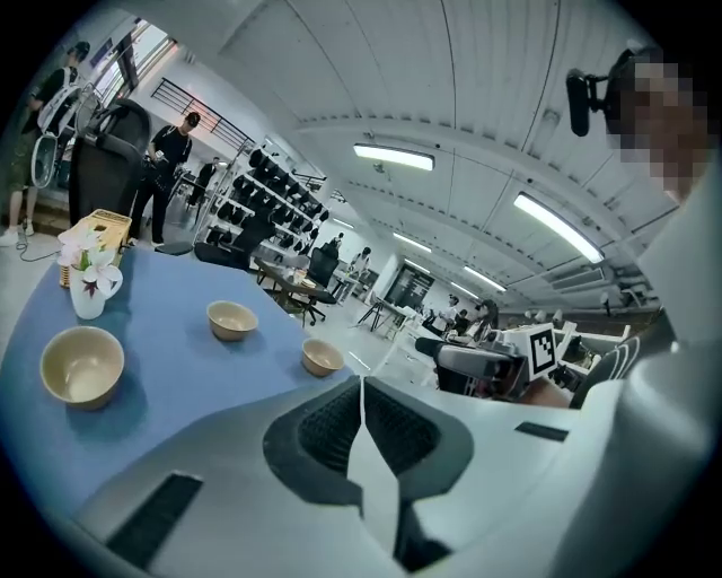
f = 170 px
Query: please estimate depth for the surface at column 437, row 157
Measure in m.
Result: 1.812 metres
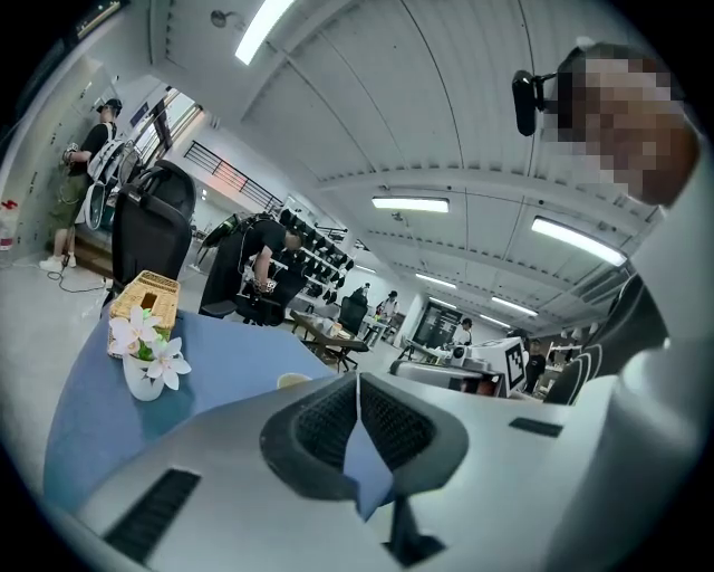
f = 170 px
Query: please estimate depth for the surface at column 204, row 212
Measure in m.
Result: 4.769 metres
